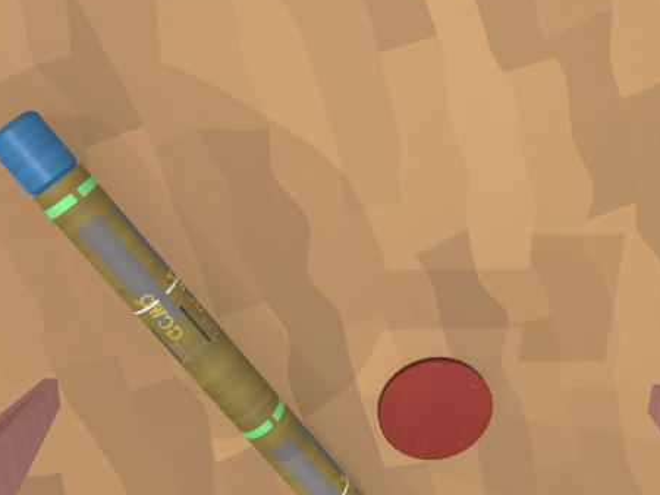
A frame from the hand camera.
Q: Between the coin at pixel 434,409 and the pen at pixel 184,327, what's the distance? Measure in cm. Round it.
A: Estimated: 6 centimeters.
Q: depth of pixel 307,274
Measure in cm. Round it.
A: It's roughly 14 centimeters from the lens.
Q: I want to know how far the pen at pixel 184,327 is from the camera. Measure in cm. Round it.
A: It's roughly 13 centimeters from the lens.
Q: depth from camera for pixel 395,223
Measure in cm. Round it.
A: About 14 centimeters.
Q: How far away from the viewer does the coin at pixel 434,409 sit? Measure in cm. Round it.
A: Approximately 15 centimeters.
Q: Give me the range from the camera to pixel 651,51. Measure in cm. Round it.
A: Around 13 centimeters.
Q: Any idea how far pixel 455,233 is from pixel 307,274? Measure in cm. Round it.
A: I'd say 3 centimeters.
